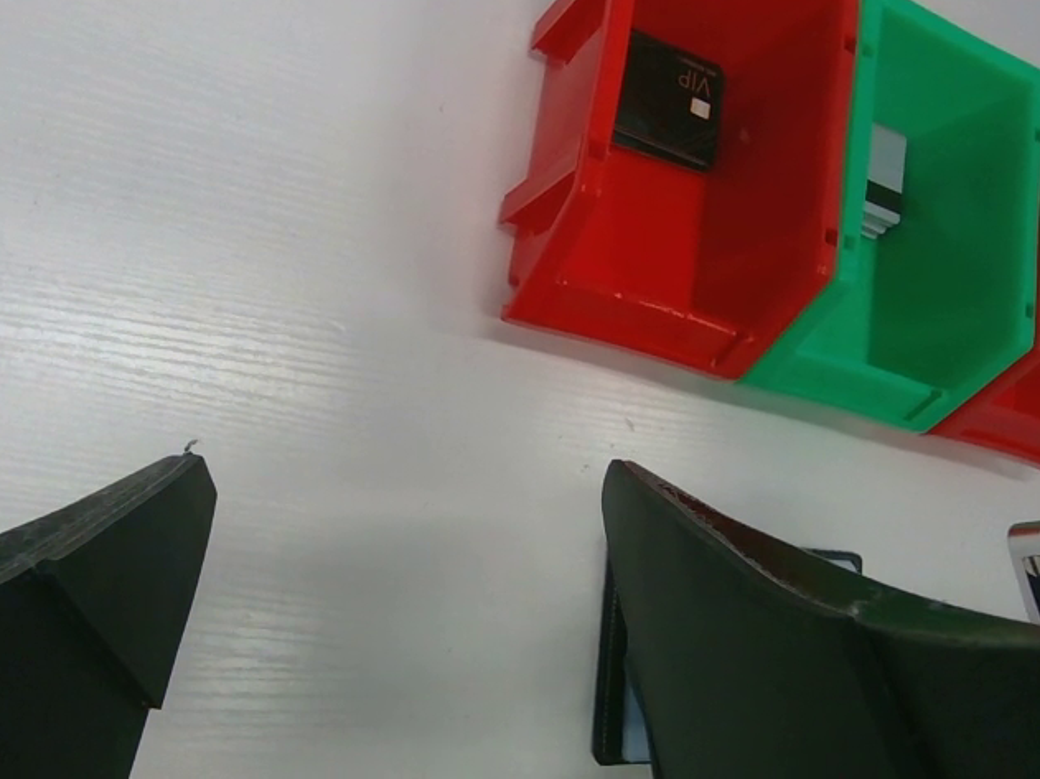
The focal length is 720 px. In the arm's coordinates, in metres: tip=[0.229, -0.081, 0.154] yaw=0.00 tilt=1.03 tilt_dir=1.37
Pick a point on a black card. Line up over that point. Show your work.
Black card: pixel (671, 101)
Going straight down, the gripper lands at: (302, 469)
Error right in the image ≈ 0.176 m
Error up in the image ≈ 0.184 m
Image right, in the arm's axes = (cos(yaw), sin(yaw)) = (cos(0.00), sin(0.00)) = (1.000, 0.000)
Image up, in the arm's axes = (-sin(yaw), cos(yaw)) = (0.000, 1.000)
Move = error right · image right + error up · image up = 0.176 · (1.000, 0.000) + 0.184 · (0.000, 1.000) = (0.176, 0.184) m
Goal = tip + move = (0.229, -0.081) + (0.176, 0.184) = (0.405, 0.103) m
Length of the move = √(0.176² + 0.184²) = 0.255 m
Already lined up (within 0.02 m)? 0.255 ≥ 0.02, so no
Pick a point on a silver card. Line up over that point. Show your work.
Silver card: pixel (885, 188)
Going straight down, the gripper lands at: (302, 469)
Error right in the image ≈ 0.312 m
Error up in the image ≈ 0.155 m
Image right, in the arm's axes = (cos(yaw), sin(yaw)) = (cos(0.00), sin(0.00)) = (1.000, 0.000)
Image up, in the arm's axes = (-sin(yaw), cos(yaw)) = (0.000, 1.000)
Move = error right · image right + error up · image up = 0.312 · (1.000, 0.000) + 0.155 · (0.000, 1.000) = (0.312, 0.155) m
Goal = tip + move = (0.229, -0.081) + (0.312, 0.155) = (0.541, 0.074) m
Length of the move = √(0.312² + 0.155²) = 0.348 m
Already lined up (within 0.02 m)? 0.348 ≥ 0.02, so no
